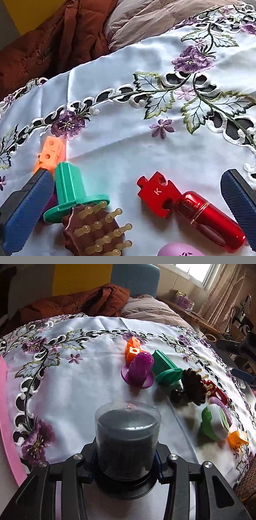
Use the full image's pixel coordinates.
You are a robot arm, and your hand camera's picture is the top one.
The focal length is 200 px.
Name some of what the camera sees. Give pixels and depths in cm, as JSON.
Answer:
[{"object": "red puzzle-ended tube", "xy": [191, 206], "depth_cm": 15.2}, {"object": "brush", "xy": [96, 235], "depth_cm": 14.9}]

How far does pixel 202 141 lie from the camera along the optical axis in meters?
0.205

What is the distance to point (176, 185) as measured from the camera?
0.626 feet

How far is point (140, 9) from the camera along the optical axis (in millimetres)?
441

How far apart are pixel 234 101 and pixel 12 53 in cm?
76.6

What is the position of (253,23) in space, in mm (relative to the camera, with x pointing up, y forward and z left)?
(186, 276, -227)

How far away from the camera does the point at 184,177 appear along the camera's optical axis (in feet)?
0.630

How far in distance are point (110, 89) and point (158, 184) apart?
171 mm

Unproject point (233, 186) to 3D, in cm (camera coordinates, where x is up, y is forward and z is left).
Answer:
(-3.2, 9.2, -5.5)

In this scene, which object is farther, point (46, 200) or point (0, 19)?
point (0, 19)

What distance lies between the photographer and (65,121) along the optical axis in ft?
0.965

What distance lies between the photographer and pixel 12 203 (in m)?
0.076

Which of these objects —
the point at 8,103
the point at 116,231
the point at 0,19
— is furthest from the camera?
the point at 0,19

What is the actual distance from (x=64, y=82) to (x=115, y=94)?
0.126 m

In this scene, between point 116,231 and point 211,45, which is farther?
point 211,45

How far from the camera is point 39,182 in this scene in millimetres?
97

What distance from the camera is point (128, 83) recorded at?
295 millimetres

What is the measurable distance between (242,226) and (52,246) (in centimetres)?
20.0
